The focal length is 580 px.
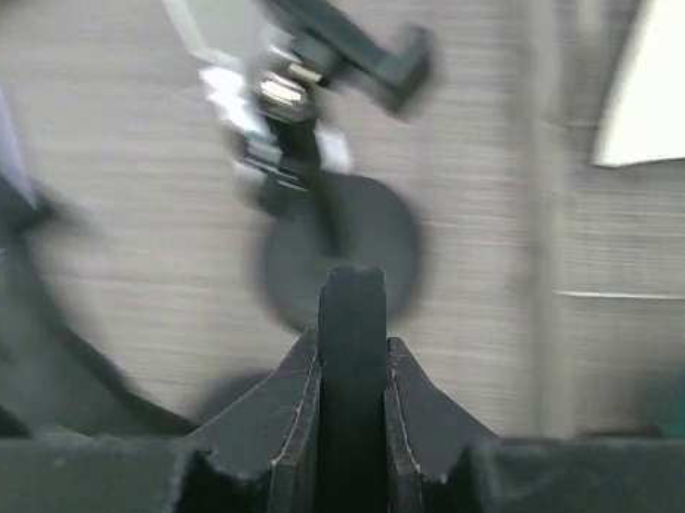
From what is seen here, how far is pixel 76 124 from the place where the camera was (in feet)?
1.455

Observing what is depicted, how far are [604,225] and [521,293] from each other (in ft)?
0.228

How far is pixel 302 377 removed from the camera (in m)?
0.109

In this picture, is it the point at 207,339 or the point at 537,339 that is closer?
the point at 537,339

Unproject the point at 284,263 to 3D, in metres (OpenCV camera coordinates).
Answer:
(-0.036, 0.005, 0.365)

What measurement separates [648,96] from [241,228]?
25.3 centimetres

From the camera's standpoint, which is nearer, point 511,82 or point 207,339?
point 207,339

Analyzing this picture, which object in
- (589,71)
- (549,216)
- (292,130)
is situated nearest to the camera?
(292,130)

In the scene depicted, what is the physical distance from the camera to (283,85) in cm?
21.4

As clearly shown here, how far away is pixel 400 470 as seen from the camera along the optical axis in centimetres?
6.3

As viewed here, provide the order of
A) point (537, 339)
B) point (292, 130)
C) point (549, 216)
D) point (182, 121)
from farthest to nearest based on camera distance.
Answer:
point (182, 121), point (549, 216), point (537, 339), point (292, 130)

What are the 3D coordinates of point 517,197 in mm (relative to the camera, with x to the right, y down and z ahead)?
(113, -38, 374)

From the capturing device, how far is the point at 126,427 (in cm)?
35.5

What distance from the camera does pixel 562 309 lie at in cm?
34.4

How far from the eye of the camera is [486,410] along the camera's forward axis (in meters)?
0.330

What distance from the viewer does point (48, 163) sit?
435 millimetres

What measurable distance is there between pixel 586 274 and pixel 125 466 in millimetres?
355

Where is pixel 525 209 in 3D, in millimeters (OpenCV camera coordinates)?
(118, -30, 370)

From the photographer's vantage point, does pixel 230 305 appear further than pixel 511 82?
No

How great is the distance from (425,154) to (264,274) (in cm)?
13.5

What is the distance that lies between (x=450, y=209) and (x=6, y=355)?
0.306 metres

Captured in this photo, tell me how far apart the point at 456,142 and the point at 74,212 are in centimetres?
27.1

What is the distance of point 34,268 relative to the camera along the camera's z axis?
1.328ft
